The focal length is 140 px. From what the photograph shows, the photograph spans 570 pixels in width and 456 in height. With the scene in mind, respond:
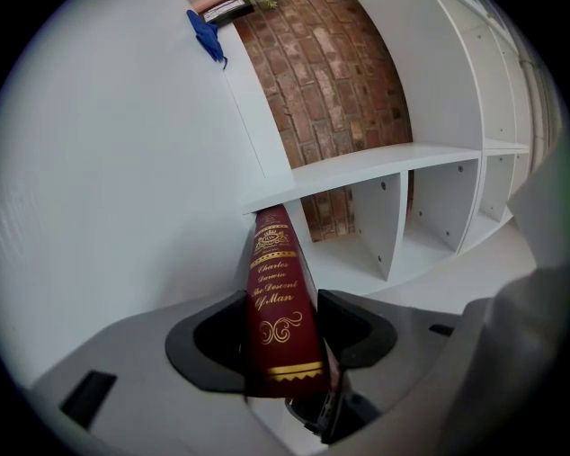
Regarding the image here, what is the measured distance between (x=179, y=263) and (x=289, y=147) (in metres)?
0.45

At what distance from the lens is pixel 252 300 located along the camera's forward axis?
8.1 cm

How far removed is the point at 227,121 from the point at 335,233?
548 mm

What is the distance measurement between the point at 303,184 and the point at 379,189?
0.17 meters

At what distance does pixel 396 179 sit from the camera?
0.17 metres

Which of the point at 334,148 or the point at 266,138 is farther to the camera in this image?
the point at 334,148

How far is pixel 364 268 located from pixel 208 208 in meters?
0.38

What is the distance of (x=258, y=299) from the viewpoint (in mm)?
79

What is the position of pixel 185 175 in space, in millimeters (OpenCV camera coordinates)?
(-99, -52, 111)

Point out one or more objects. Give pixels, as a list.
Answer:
- red brick wall (329, 79)

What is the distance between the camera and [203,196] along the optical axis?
13.3 centimetres

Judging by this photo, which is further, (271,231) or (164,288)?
(271,231)

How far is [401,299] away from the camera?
0.25 metres

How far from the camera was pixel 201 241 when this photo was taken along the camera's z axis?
119 mm

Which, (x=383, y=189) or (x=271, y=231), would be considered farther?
(x=383, y=189)

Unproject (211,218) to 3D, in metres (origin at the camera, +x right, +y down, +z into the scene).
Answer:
(-0.081, -0.011, 0.139)

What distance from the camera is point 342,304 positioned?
63mm

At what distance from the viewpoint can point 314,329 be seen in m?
0.07
